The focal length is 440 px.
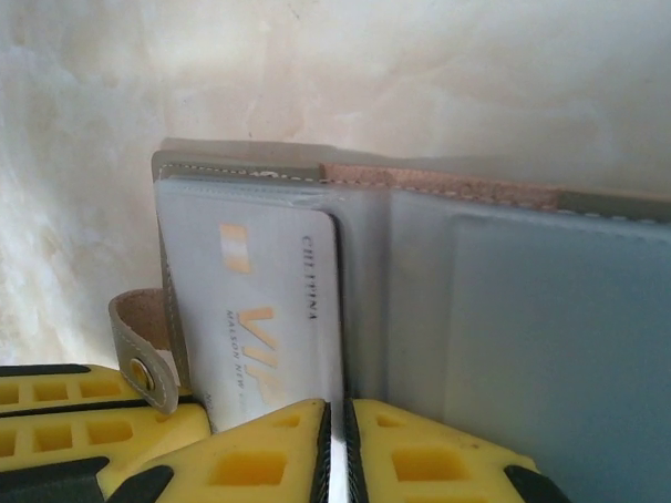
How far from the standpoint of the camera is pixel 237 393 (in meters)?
0.114

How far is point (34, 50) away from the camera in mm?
150

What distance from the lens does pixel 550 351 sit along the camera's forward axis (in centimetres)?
6.6

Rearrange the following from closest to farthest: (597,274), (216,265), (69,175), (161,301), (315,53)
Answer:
(597,274) < (315,53) < (216,265) < (161,301) < (69,175)

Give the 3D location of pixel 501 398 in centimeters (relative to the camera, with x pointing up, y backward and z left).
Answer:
(-2.5, -7.3, -2.8)

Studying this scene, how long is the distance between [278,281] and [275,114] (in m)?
0.036

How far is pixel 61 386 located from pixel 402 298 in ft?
0.336

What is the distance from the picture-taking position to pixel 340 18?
3.14 inches

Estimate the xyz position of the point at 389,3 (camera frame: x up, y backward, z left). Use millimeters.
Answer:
(42, -74, -9)

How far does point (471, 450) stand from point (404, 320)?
0.025 meters

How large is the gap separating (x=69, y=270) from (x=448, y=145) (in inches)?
6.63

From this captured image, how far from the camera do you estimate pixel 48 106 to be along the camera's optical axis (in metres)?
0.155

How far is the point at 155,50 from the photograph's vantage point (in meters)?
0.113

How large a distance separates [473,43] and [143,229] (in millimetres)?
110

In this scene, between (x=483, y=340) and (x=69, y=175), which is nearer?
(x=483, y=340)

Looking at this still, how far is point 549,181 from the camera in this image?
0.066m

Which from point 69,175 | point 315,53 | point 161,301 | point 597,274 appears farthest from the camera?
point 69,175

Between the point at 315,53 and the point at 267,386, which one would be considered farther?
the point at 267,386

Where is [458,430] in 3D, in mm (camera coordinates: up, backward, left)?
(-33, -80, -23)

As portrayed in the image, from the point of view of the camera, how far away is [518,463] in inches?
2.52

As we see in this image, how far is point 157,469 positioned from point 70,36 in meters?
0.134

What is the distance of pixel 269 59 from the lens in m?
0.092

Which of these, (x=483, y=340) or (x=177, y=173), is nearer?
(x=483, y=340)
